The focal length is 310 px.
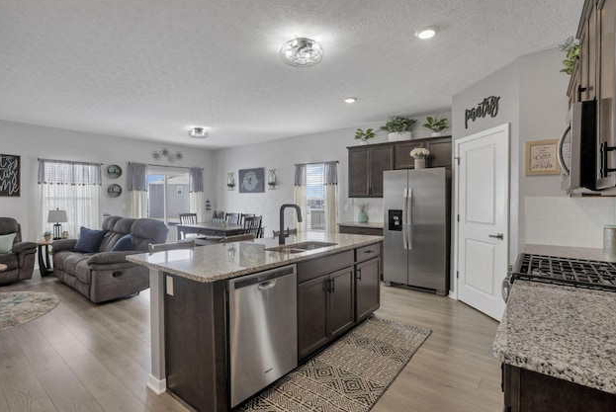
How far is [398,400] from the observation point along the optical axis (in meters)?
2.07

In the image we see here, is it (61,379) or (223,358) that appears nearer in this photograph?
(223,358)

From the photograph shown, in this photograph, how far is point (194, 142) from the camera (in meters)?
7.49

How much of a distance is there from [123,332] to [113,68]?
270 centimetres

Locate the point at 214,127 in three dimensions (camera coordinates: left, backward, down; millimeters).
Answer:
(1798, -5878, -1495)

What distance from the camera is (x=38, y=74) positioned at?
3280 mm

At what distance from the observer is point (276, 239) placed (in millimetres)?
3299

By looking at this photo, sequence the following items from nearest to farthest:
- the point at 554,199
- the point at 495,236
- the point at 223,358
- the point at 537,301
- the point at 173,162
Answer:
the point at 537,301 → the point at 223,358 → the point at 554,199 → the point at 495,236 → the point at 173,162

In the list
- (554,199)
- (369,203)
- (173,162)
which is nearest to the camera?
(554,199)

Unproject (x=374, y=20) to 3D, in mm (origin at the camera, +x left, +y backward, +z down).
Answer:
(-513, -2380, -1439)

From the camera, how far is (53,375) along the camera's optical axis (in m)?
2.32

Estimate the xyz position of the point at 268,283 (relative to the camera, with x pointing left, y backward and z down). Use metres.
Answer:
(0.26, -2.03, 0.51)

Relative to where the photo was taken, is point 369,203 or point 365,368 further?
point 369,203

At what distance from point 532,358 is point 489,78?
354 centimetres

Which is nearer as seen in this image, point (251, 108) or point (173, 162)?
point (251, 108)

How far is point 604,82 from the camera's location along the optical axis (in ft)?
3.44

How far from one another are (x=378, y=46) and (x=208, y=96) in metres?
2.35

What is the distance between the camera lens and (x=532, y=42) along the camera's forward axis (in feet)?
9.01

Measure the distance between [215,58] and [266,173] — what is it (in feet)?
14.7

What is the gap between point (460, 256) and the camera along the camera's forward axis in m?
4.00

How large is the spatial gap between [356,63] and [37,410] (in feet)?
12.2

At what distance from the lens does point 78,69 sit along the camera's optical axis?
10.4 ft

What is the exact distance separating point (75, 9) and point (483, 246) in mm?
4391
